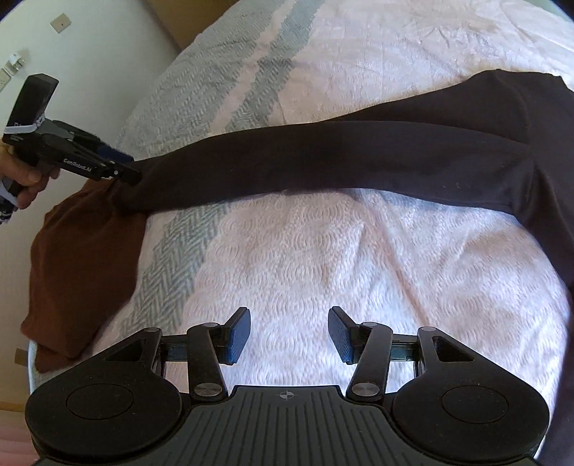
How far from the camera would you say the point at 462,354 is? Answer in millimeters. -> In this image, the depth of the point at 462,354 is roughly 67 mm.
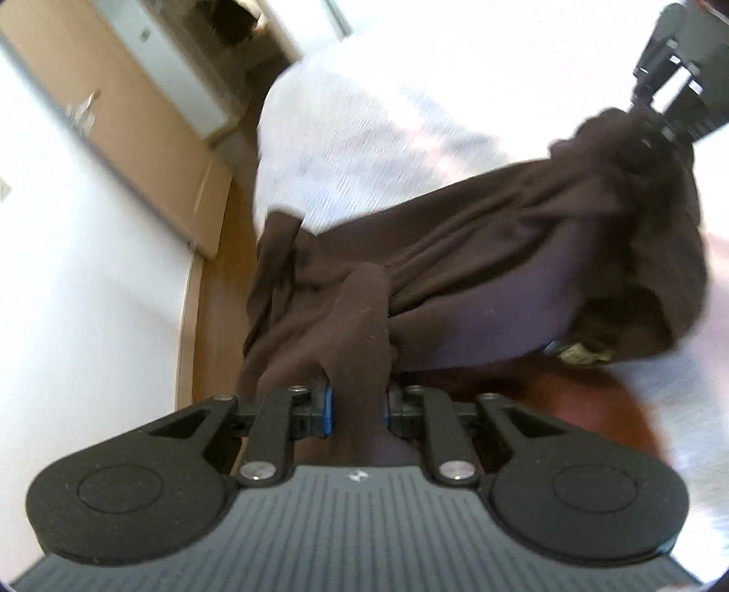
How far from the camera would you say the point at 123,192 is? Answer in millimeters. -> In this image, the depth of the point at 123,192 is roughly 1006 mm.
